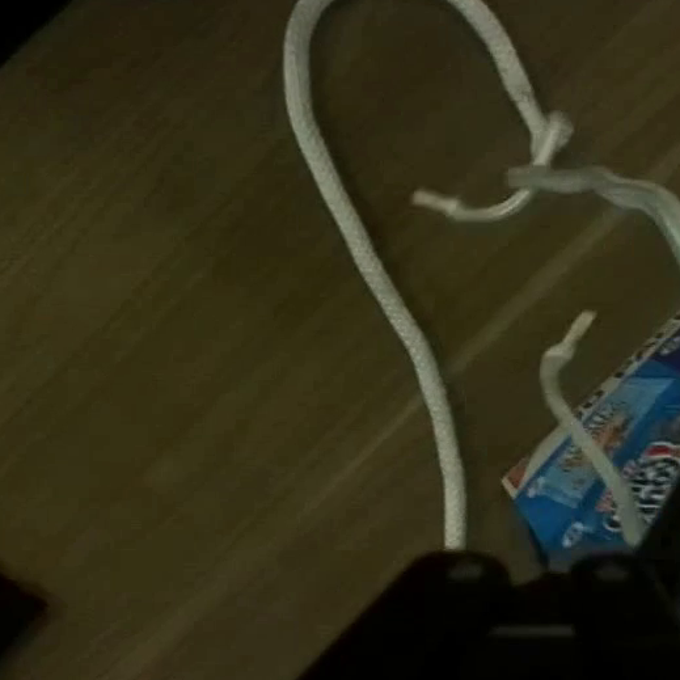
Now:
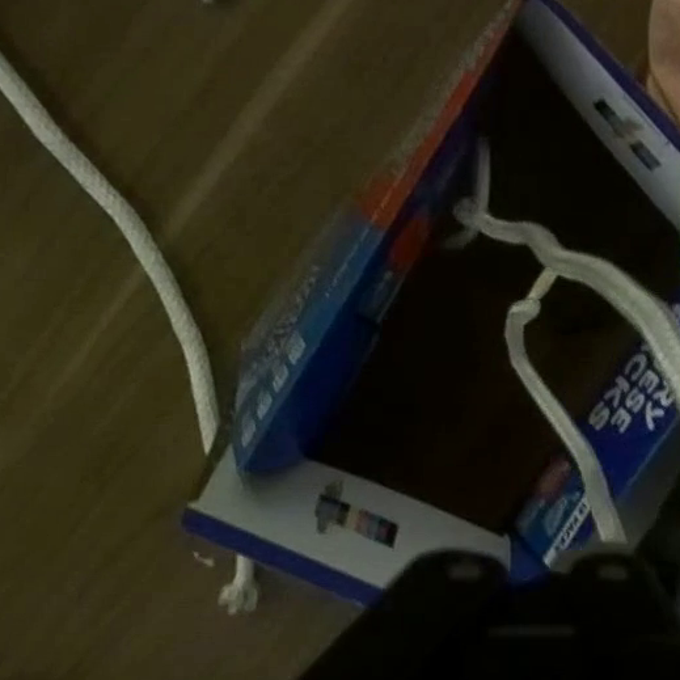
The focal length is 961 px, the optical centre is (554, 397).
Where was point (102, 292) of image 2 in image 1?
[378, 417]
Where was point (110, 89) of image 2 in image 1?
[430, 230]
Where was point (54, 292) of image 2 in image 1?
[333, 412]
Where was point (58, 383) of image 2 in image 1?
[316, 500]
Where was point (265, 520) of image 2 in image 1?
out of view
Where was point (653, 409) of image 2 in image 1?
out of view
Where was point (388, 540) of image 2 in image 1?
out of view
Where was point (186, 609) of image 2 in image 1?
out of view
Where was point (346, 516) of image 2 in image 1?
out of view
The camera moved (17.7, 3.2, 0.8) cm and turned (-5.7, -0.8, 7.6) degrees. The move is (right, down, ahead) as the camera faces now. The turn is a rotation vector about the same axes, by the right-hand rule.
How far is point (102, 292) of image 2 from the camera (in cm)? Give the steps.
In image 1: (378, 417)
Lens distortion: small
Without the rotation = (378, 417) rotated by (5.7, 0.8, -7.6) degrees = (389, 344)
Parallax in x = 389 - 102 = 287 px
Pixels from centre = 389 - 554 = -165 px
Depth = (focal length * move right - pixels from centre * move ahead) / parallax = (961 * 17.7 - (-165) * 0.8) / 287 = (17009.7 - (-132)) / 287 = 17141.7 / 287 = 59.7 cm
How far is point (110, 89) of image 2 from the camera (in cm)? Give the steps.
In image 1: (430, 230)
Lens distortion: small
Without the rotation = (430, 230) rotated by (5.7, 0.8, -7.6) degrees = (413, 148)
Parallax in x = 413 - 110 = 303 px
Pixels from centre = 413 - 554 = -141 px
Depth = (focal length * move right - pixels from centre * move ahead) / parallax = (961 * 17.7 - (-141) * 0.8) / 303 = (17009.7 - (-112.8)) / 303 = 17122.5 / 303 = 56.5 cm
